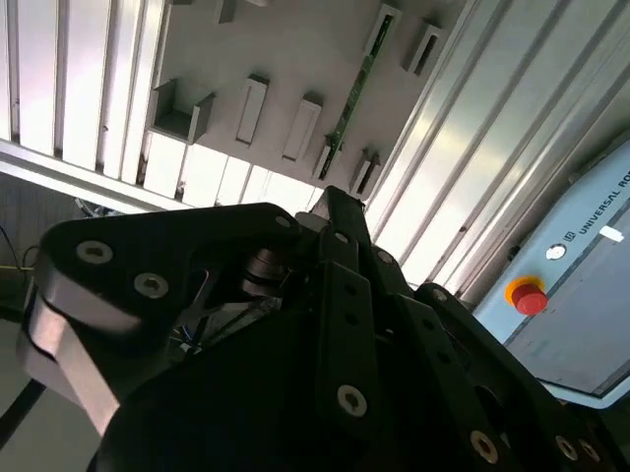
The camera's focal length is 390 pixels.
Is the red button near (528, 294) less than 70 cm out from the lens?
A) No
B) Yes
B
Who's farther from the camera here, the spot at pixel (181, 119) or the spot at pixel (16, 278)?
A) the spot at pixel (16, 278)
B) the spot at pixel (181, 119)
A
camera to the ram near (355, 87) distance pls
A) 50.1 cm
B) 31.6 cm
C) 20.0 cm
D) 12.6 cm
B
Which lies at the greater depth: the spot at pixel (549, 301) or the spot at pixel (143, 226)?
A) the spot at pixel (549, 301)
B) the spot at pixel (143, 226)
A
